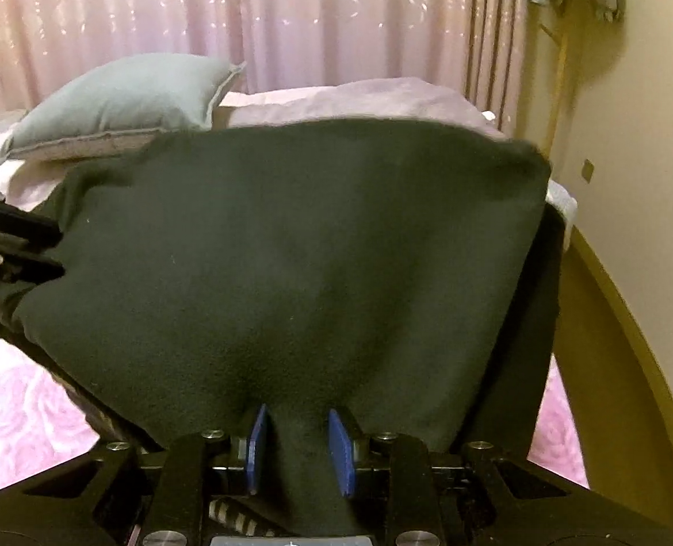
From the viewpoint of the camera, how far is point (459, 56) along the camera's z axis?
1.83m

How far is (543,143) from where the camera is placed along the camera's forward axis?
209.3 centimetres

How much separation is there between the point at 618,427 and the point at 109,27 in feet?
9.01

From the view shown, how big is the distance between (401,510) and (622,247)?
75.29 inches

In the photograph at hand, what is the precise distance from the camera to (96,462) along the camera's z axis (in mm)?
70

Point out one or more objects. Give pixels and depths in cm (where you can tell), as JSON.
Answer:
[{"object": "garment", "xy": [291, 261]}, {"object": "grey pillow", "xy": [131, 107], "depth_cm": 61.6}]

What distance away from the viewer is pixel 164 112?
61.5 cm

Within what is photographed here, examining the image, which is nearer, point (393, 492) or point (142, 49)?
point (393, 492)

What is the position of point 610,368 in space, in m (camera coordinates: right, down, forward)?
(1.048, 0.326, 1.352)

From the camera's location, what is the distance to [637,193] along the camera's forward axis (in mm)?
1406

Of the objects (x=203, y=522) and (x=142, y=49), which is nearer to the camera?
(x=203, y=522)

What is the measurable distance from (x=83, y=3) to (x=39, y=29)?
323 mm

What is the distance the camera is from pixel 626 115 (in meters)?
1.42

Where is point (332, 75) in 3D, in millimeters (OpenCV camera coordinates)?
(3, -940, 1886)

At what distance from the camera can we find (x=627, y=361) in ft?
4.49

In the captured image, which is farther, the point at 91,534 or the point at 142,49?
the point at 142,49

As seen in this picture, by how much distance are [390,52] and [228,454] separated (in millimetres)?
2073

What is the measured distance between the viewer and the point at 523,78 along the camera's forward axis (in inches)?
75.86
